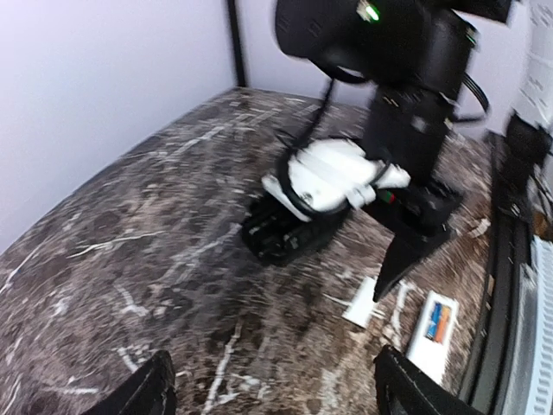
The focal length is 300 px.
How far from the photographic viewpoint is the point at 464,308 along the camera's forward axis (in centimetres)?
27.7

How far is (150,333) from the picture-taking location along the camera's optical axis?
0.30m

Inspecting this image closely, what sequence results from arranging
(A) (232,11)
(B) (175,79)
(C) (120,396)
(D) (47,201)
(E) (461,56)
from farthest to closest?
1. (A) (232,11)
2. (B) (175,79)
3. (D) (47,201)
4. (E) (461,56)
5. (C) (120,396)

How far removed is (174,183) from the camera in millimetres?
499

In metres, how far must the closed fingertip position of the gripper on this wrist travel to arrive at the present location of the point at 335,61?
0.12

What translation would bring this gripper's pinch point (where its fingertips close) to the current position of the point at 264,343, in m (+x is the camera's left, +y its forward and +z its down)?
(0.007, 0.191, 0.084)

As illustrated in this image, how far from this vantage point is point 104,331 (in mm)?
299

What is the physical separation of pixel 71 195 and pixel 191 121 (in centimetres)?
33.0

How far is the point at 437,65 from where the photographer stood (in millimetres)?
133

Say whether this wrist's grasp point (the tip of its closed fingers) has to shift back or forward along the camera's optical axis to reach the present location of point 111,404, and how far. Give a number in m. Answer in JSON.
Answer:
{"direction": "back", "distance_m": 0.036}

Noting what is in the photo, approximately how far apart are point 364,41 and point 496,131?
2.261 ft

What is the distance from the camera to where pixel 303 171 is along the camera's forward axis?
150 mm

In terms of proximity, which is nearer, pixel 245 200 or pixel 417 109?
pixel 417 109

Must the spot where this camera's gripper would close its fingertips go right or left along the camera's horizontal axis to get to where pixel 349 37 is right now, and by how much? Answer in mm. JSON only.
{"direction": "right", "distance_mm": 30}

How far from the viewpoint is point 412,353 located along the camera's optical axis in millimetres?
237

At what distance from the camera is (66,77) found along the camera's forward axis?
455mm

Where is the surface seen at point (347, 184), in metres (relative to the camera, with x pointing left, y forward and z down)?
(-0.039, 0.144, -0.012)

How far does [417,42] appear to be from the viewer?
0.12 metres

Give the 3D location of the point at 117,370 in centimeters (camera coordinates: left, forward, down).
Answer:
(16.8, 26.3, 17.8)

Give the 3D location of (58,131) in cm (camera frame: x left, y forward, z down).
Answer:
(42.7, 48.2, -15.5)

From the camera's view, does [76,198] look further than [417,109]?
Yes

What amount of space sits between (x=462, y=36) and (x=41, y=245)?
612 millimetres

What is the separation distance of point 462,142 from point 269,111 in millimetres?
443

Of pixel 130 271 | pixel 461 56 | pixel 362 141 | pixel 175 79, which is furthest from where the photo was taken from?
pixel 175 79

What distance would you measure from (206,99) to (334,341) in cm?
74.6

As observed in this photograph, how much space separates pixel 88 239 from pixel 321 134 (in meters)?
0.47
